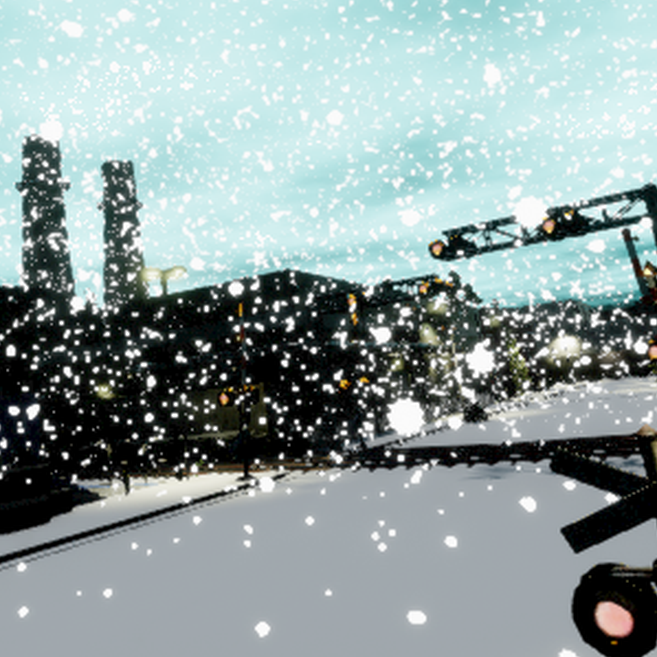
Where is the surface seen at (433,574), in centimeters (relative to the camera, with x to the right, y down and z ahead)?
(187, 459, 1458)

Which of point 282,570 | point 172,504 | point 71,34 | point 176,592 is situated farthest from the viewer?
point 172,504

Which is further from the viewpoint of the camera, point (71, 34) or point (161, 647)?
point (161, 647)

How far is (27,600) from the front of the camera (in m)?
14.9

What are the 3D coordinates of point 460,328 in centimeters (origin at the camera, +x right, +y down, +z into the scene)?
(1323, -45, 7703)

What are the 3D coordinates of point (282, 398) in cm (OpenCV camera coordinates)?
(-290, 378, 4058)

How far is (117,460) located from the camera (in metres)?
43.1

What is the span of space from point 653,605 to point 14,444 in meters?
37.5

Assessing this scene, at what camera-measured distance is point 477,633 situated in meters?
11.2

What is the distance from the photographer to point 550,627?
11234mm

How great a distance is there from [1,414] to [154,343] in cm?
1349

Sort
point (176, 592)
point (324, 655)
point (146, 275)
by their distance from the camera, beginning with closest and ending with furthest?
point (324, 655) < point (176, 592) < point (146, 275)

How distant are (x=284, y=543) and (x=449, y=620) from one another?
24.4 feet

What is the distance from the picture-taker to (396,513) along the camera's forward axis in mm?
21571

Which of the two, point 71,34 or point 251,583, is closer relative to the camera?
point 71,34

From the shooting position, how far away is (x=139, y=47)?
1270 cm

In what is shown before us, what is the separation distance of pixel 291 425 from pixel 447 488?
16437mm

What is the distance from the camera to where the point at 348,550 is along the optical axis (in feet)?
56.5

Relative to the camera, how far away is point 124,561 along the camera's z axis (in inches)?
710

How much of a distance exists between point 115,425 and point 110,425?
1.19 feet

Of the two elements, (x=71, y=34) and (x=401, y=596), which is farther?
(x=401, y=596)

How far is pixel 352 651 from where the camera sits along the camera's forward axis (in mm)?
10763

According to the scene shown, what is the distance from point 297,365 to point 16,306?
16.7m
